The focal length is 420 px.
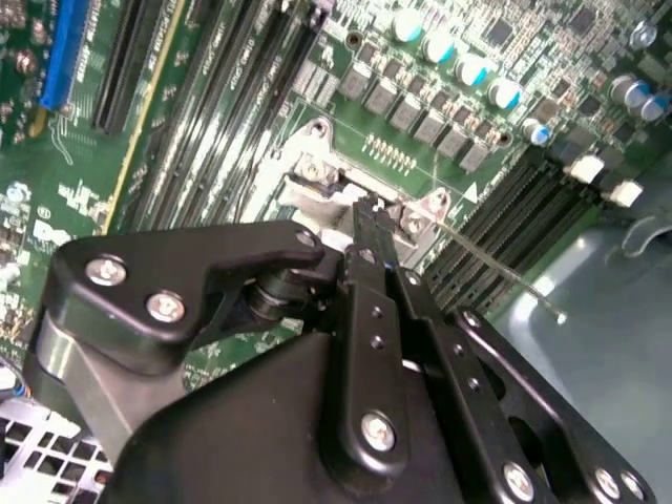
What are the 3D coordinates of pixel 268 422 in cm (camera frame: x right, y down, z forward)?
(-1.0, 2.7, 6.4)

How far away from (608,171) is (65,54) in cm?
18.6

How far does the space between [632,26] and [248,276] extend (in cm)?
14.6

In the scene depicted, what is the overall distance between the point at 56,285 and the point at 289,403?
0.042 m

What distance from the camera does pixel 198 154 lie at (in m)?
0.155

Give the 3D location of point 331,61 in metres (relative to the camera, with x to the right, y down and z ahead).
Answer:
(-0.001, -0.064, 0.140)

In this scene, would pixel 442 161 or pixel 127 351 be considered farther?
pixel 442 161

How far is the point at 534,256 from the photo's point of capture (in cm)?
18.0

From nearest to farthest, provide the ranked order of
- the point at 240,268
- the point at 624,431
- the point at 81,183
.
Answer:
the point at 240,268
the point at 624,431
the point at 81,183

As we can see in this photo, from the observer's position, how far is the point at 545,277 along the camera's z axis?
0.611ft

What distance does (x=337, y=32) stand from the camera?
0.135 m

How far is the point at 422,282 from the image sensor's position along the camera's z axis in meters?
0.127

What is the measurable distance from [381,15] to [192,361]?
0.597 ft

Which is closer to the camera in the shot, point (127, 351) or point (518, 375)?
point (127, 351)

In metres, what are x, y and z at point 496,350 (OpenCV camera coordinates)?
(0.043, 0.027, 0.110)

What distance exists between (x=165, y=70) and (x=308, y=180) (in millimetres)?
61

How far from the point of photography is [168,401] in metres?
0.065

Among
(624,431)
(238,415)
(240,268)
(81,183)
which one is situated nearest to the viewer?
(238,415)

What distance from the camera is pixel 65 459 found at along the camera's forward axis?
25.1 cm

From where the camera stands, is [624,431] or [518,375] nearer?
[518,375]

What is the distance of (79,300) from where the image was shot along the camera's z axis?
6.4 cm

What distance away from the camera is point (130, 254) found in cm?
7.5

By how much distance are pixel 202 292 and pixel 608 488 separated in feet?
0.282
